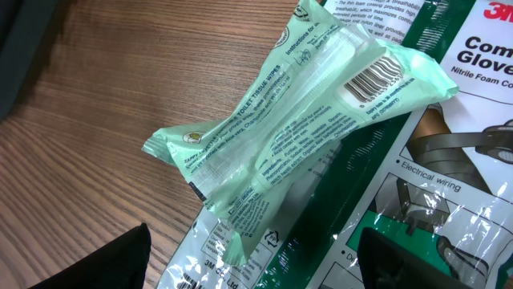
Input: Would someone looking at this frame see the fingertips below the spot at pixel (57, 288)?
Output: No
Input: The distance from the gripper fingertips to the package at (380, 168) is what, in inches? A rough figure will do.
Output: Approximately 3 inches
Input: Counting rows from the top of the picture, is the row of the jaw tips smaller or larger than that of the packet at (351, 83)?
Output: Larger
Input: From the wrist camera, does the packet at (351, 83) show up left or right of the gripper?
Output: Right
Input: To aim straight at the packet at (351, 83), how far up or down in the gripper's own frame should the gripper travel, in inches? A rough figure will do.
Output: Up: 2 inches
